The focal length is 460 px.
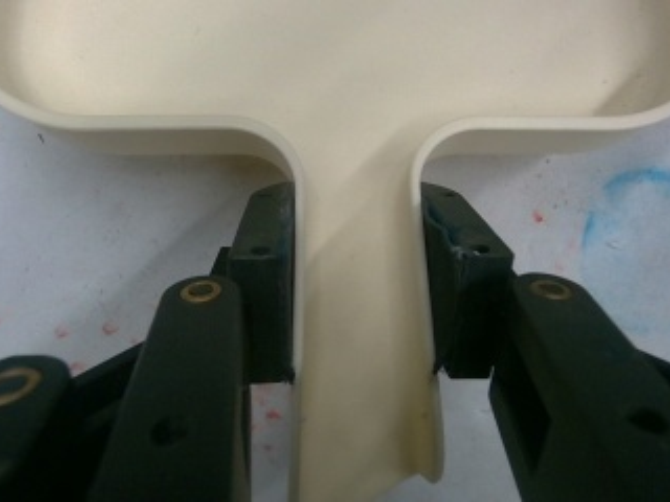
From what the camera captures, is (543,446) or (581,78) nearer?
(543,446)

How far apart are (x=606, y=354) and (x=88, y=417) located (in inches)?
2.86

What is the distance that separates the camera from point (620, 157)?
138 mm

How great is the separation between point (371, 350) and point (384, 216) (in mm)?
31

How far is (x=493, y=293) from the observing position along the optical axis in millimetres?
79

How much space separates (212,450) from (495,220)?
0.108 meters

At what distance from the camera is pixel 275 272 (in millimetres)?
77

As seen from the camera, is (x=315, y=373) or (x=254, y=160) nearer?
(x=315, y=373)

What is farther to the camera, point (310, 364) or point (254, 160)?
point (254, 160)

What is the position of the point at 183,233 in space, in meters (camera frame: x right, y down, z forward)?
(-0.042, -0.005, 0.125)

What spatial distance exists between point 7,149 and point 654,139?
189 millimetres

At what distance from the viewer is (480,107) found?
122 millimetres

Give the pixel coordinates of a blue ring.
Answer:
[662, 252]

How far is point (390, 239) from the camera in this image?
0.353ft

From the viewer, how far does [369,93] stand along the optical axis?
119 millimetres

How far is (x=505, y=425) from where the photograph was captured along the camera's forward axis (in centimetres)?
7.7

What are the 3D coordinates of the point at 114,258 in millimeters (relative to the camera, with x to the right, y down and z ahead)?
(-60, 2, 123)

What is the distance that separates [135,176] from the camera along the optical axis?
125 mm
